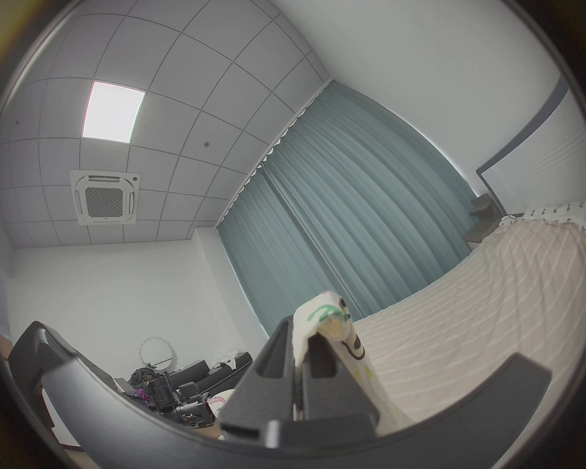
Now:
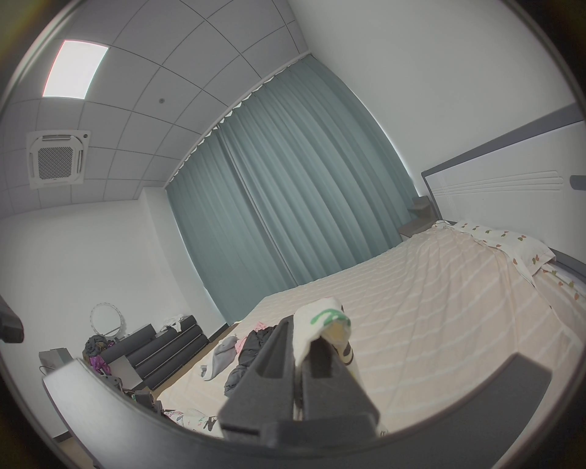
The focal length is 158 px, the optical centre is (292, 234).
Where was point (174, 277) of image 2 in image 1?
[230, 313]
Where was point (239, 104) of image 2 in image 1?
[278, 141]
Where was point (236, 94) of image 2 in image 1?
[274, 131]
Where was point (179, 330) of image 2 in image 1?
[233, 367]
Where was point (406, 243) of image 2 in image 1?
[479, 248]
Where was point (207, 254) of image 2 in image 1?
[262, 290]
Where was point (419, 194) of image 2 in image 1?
[477, 194]
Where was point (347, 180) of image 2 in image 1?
[403, 195]
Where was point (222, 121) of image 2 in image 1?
[264, 159]
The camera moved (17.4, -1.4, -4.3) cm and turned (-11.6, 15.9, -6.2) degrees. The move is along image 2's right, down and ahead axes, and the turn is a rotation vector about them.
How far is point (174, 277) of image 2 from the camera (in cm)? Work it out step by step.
Same point in image 1: (230, 313)
Lens distortion: too large to triangulate
Estimated depth ≈ 209.5 cm
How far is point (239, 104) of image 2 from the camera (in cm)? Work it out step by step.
Same point in image 1: (278, 141)
Lens distortion: too large to triangulate
Estimated depth ≈ 178.0 cm
